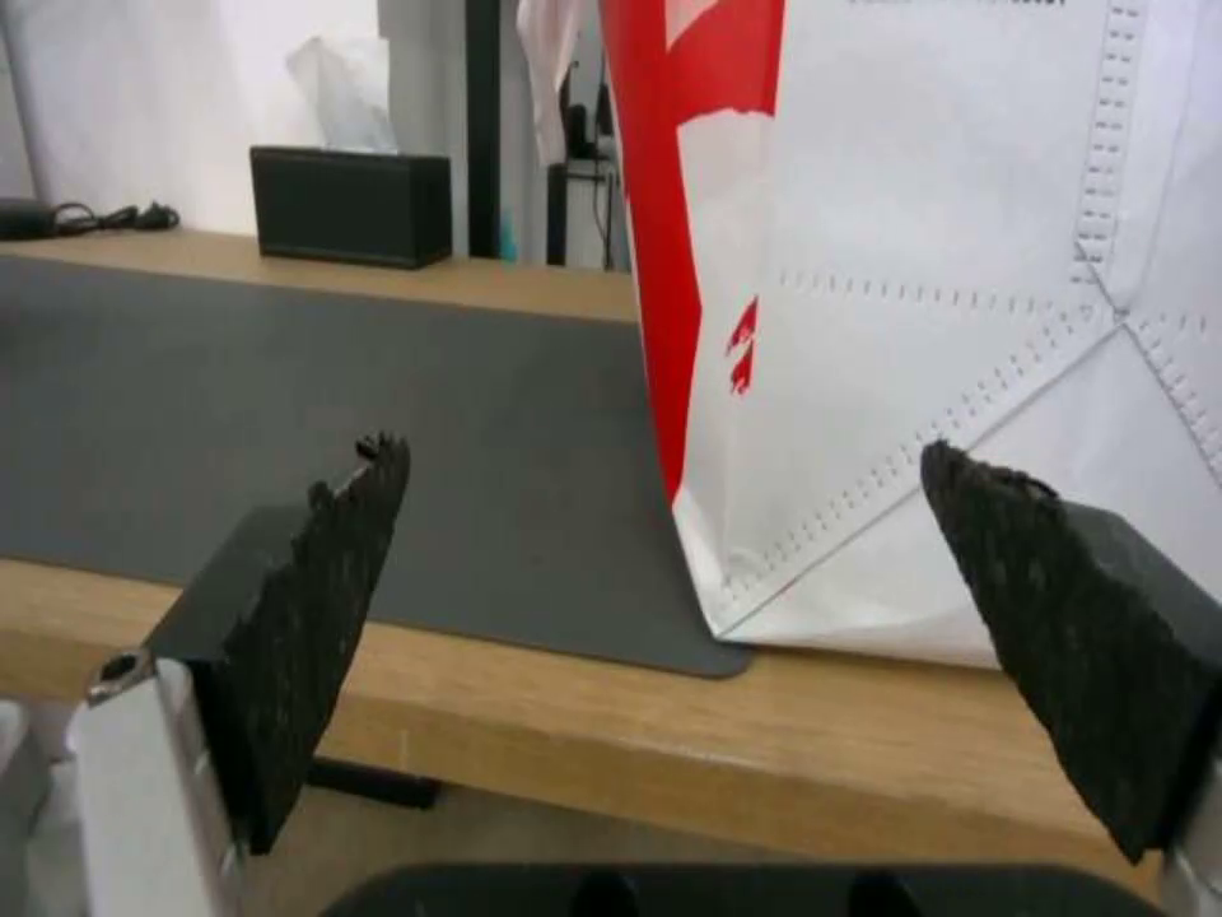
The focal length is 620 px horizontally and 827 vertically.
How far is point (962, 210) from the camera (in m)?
0.175
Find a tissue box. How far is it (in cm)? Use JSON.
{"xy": [329, 205], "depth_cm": 74.4}
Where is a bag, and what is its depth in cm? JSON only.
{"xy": [927, 220], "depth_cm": 17.7}
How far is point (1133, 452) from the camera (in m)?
0.179
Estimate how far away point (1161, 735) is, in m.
0.076
